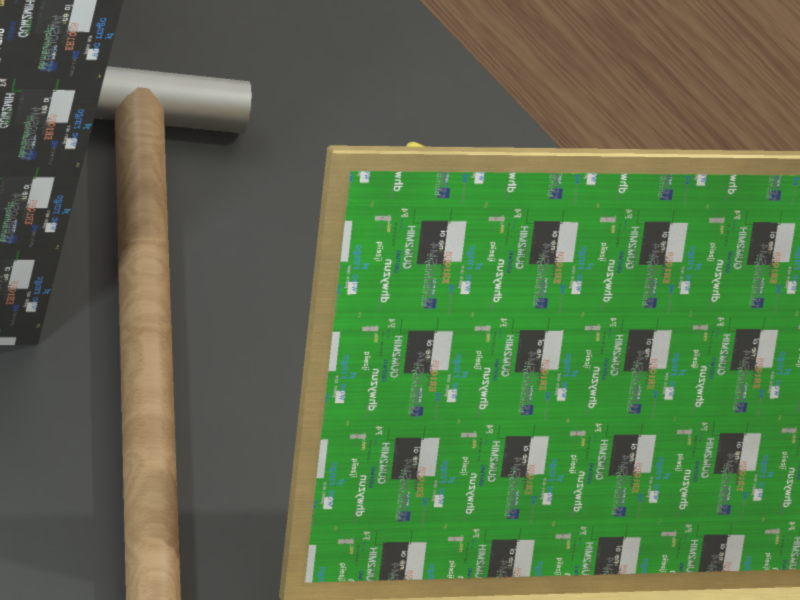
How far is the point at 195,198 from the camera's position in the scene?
1697 mm

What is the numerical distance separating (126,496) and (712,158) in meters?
0.31

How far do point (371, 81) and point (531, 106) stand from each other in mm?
961

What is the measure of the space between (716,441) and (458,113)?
284mm

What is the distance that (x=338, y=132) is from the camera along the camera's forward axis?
5.733ft

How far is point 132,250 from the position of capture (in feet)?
5.37

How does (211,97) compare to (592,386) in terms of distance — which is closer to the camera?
(592,386)

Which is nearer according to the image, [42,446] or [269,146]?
[42,446]

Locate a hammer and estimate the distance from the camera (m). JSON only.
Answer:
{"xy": [149, 301], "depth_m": 1.617}

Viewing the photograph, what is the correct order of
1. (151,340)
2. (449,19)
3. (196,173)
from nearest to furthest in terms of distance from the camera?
(151,340), (196,173), (449,19)

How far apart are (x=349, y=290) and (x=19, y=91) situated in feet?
0.55

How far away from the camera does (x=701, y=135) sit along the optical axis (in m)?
2.75

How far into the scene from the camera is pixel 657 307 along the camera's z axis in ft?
5.05

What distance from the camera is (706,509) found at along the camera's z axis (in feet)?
5.21

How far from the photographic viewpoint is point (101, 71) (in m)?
1.47

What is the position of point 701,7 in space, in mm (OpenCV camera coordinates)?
(252, -245, 2845)

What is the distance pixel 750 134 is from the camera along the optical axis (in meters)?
2.77

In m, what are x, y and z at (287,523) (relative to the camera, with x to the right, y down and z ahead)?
(-0.051, 0.101, 1.537)
